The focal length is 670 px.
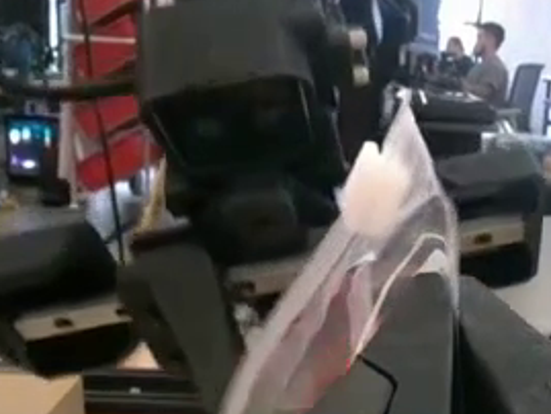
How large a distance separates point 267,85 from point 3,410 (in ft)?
1.691

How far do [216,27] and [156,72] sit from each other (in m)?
0.022

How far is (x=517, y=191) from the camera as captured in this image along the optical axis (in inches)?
8.04

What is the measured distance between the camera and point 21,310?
0.227 meters

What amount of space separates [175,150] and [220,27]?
0.131 ft

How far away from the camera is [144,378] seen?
735 millimetres

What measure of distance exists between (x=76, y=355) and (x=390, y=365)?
0.194 m

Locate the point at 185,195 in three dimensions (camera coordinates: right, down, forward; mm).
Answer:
(-28, -4, 219)

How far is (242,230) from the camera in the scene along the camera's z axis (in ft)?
0.708

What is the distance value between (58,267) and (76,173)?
12.522 ft

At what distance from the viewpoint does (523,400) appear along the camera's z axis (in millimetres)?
63

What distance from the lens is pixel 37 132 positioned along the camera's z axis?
15.755ft

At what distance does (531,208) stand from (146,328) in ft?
0.425

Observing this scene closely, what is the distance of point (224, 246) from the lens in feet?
0.716

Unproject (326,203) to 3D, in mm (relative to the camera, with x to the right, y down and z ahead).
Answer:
(18, -1, 223)

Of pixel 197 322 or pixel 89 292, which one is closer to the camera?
pixel 197 322

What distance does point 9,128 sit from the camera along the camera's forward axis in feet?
15.872

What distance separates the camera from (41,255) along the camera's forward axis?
22.1 centimetres

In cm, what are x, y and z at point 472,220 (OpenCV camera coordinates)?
(6.4, 0.4, 20.9)

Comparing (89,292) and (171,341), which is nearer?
(171,341)
